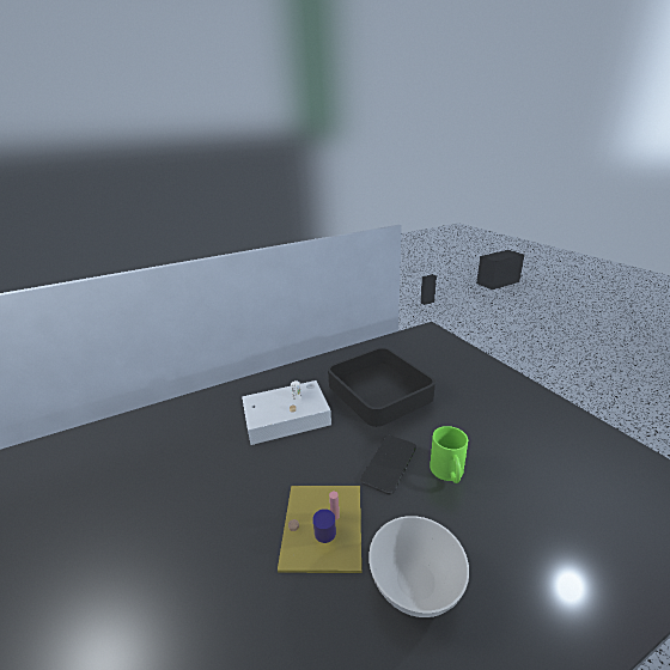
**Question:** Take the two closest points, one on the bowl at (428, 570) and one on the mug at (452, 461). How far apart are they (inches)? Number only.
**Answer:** 5

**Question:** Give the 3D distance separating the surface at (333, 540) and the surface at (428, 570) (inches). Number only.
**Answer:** 7

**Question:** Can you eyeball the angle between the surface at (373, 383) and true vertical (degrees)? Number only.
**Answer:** 90

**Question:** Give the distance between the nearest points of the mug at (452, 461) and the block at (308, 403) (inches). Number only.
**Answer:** 10

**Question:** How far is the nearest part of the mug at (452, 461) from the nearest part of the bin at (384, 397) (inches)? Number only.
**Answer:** 6

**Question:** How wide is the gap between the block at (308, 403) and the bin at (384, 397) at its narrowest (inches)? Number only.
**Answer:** 2

